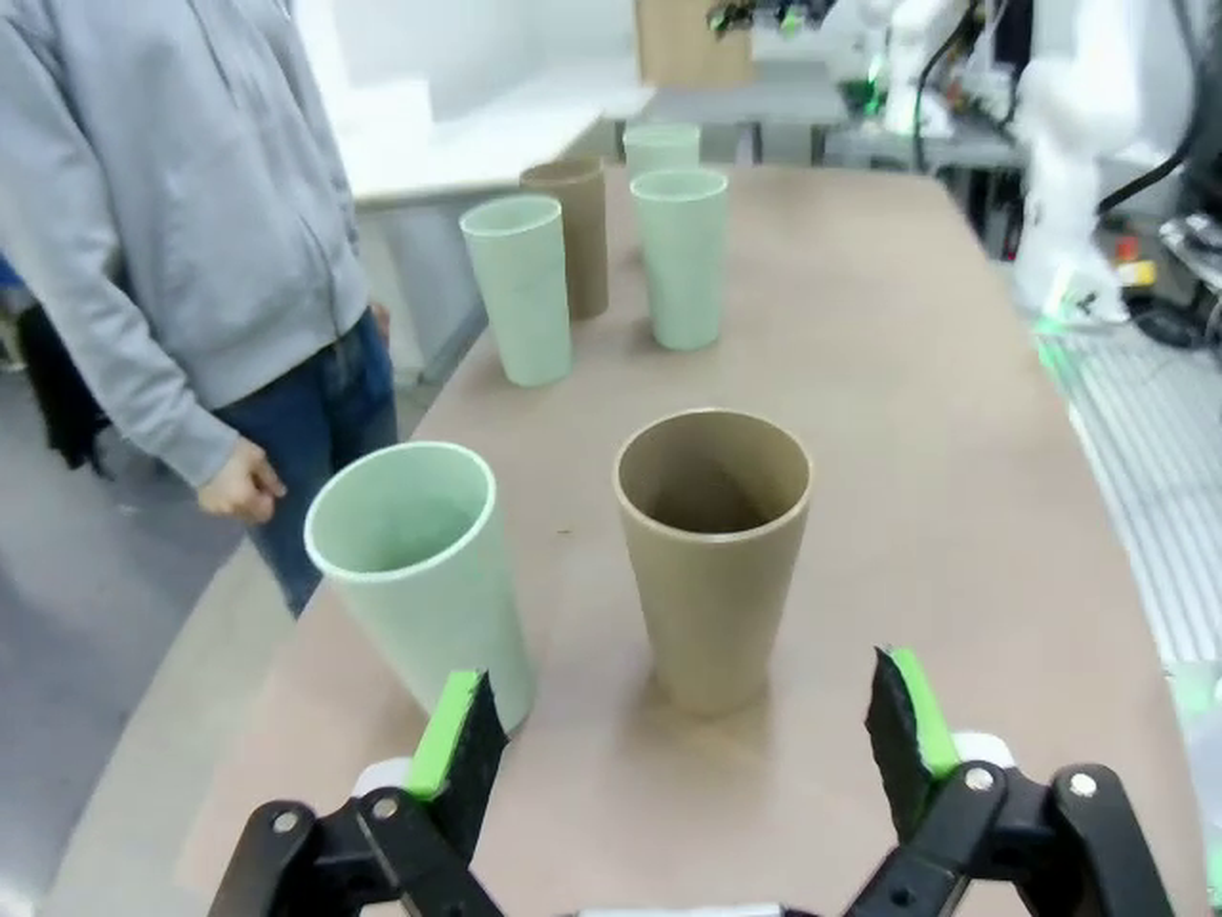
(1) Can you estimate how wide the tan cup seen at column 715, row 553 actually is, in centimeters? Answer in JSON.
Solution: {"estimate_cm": 7.1}
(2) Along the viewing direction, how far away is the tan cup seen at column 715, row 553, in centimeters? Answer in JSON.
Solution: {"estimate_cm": 26.8}
